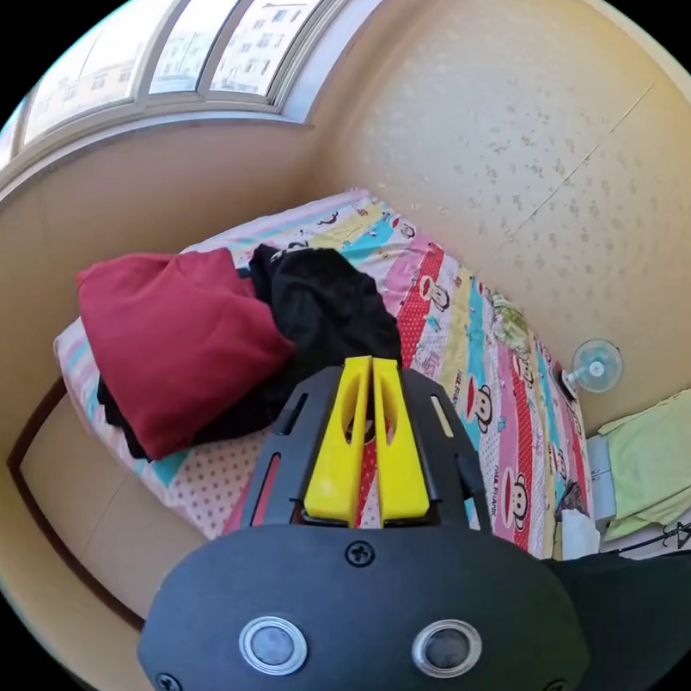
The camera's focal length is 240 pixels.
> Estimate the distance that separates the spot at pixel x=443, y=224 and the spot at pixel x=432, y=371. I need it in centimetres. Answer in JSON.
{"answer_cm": 116}
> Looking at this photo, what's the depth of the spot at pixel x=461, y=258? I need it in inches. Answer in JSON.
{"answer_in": 60}
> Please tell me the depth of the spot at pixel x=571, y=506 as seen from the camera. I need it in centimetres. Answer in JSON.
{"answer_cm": 68}
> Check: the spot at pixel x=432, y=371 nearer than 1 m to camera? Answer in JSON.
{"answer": true}
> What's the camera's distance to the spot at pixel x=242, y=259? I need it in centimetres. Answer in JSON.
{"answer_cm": 71}
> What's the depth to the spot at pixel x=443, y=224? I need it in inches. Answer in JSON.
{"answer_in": 56}
